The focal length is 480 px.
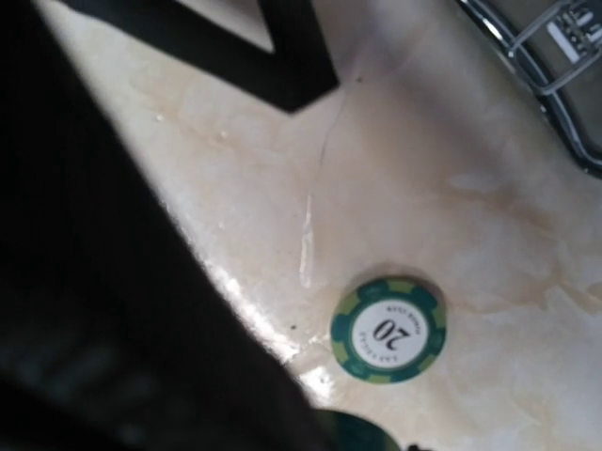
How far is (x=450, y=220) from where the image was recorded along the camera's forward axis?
0.158 meters

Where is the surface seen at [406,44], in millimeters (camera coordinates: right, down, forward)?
(36, -58, 147)

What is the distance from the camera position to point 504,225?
0.517 feet

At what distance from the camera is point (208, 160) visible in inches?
6.30

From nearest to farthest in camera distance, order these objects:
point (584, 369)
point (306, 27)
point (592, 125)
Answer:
point (306, 27)
point (592, 125)
point (584, 369)

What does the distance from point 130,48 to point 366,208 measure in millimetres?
97

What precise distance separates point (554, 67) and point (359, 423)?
120 mm

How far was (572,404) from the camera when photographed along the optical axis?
171 mm

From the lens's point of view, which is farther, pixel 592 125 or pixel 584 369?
pixel 584 369

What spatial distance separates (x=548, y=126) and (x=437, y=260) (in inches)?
2.29

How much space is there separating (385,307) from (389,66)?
80 mm

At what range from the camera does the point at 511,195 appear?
0.155 metres

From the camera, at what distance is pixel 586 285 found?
0.160 meters

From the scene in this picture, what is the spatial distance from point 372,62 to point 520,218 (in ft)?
0.240

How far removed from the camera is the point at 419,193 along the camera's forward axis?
0.516 feet

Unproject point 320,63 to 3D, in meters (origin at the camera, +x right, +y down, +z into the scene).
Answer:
(0.006, -0.039, 0.112)

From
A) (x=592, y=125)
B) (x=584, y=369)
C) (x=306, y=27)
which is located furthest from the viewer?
(x=584, y=369)

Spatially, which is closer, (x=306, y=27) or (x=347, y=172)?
(x=306, y=27)

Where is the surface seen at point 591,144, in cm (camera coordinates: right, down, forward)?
(9.9, -2.7, 14.4)

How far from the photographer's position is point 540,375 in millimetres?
169

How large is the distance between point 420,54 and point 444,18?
0.047 ft

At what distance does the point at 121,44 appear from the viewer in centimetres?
15.3
